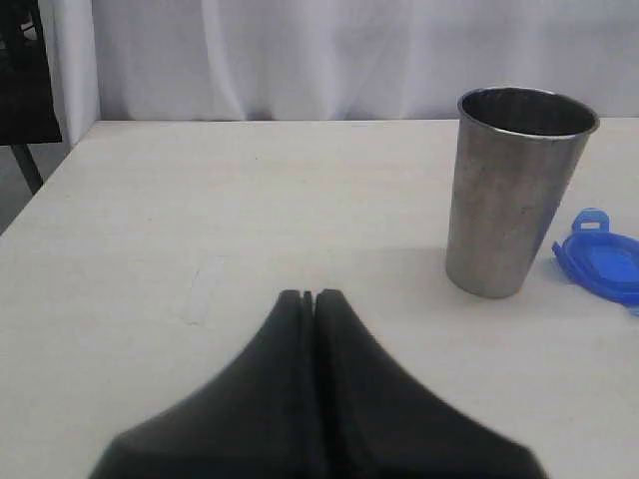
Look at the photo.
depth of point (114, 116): 665 millimeters
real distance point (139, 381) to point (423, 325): 200 millimeters
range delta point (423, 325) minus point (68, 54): -216 millimeters
